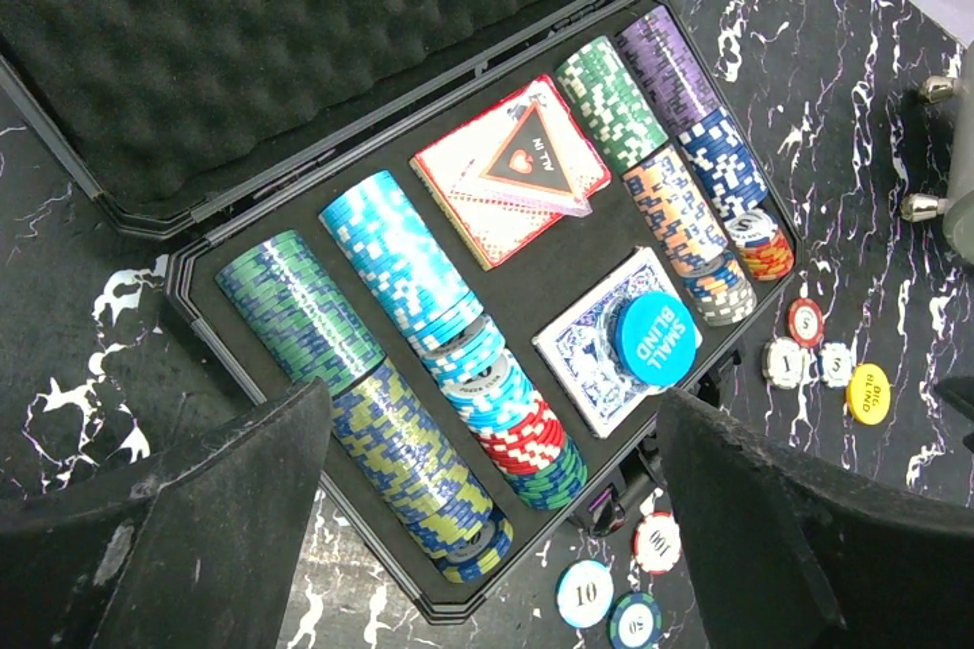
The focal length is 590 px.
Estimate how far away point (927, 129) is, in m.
0.554
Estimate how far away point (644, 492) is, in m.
0.357
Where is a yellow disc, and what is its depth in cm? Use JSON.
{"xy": [869, 388], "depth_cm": 48.3}
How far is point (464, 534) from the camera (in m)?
0.260
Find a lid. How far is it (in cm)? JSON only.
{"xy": [187, 98], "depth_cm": 22.9}
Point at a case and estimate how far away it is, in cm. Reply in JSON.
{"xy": [211, 149], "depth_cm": 24.2}
